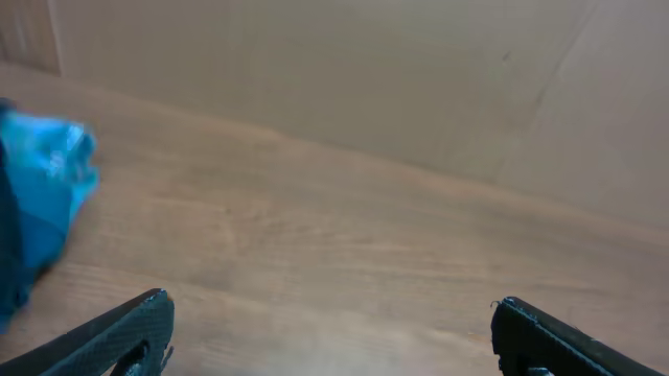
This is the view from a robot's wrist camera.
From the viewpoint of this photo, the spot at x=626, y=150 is 66.1 cm away.
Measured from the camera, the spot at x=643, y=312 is 46.3 cm away.
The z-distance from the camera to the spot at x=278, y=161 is 53.7 cm.
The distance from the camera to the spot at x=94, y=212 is 35.0 cm.
